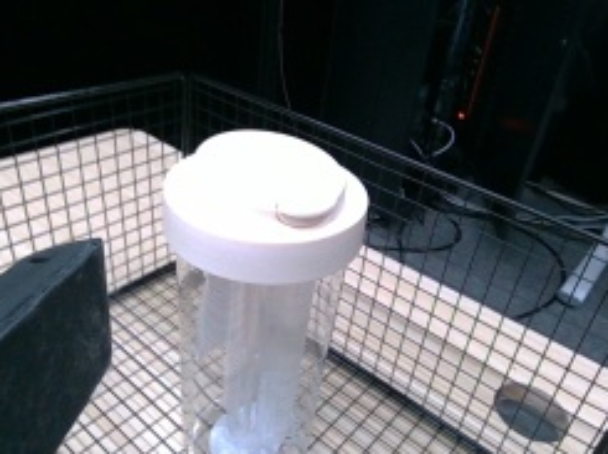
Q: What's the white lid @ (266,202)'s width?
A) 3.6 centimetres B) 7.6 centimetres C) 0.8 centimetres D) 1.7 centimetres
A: B
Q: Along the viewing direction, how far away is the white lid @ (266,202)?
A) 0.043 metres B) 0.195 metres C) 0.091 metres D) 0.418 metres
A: B
